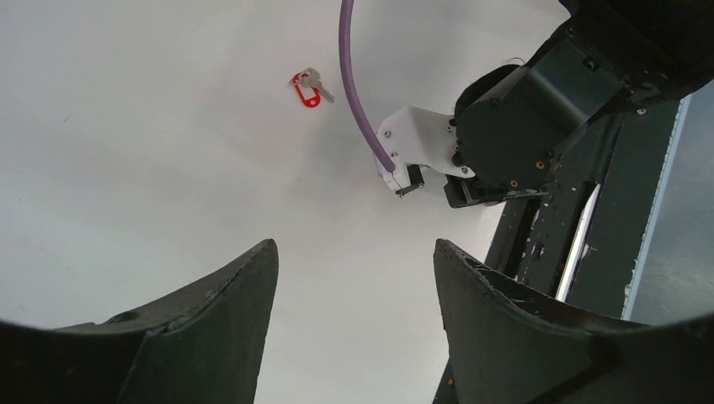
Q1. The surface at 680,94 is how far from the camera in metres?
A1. Approx. 0.193 m

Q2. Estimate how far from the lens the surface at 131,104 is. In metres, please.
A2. Approx. 0.440 m

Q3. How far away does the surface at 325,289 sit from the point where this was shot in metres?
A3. Approx. 0.398 m

